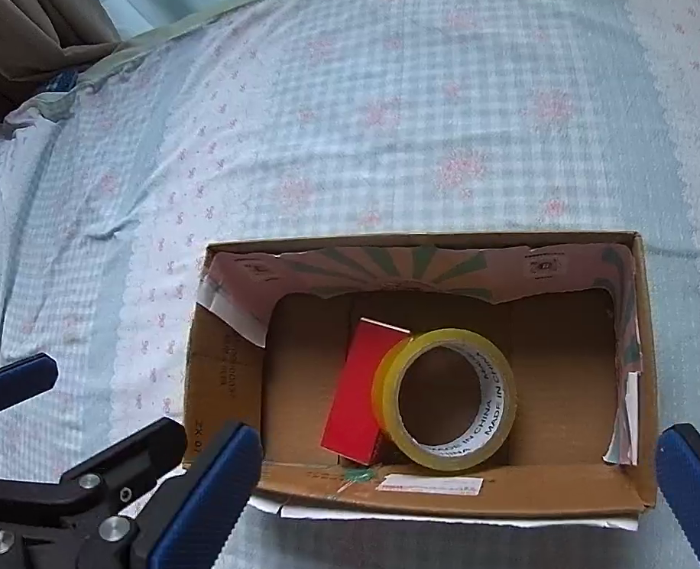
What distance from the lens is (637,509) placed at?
7.34 inches

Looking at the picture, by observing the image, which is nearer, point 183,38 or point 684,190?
point 684,190

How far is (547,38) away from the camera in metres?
0.40

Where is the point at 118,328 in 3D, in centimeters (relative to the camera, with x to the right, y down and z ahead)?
(-27.7, 4.9, 50.4)

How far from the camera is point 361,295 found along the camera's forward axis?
38.5cm

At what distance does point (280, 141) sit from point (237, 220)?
9.5 centimetres

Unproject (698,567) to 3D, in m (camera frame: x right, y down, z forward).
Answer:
(0.235, 0.208, 0.219)

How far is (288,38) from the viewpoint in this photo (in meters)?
0.54

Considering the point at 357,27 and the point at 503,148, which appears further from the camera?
the point at 357,27

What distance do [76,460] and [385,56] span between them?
594mm

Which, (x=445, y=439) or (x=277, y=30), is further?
(x=277, y=30)

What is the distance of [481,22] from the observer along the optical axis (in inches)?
17.09

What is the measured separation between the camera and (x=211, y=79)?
22.89 inches

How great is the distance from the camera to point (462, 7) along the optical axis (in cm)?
45.2

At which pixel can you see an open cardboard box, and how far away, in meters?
(225,369), 0.356 meters

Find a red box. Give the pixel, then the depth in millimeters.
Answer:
[359, 395], 327 millimeters

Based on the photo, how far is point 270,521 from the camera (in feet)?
1.19

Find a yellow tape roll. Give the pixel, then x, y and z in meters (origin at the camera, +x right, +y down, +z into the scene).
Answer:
[447, 399], at (0.070, 0.086, 0.336)

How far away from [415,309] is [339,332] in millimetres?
66

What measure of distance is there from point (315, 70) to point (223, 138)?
0.13 m
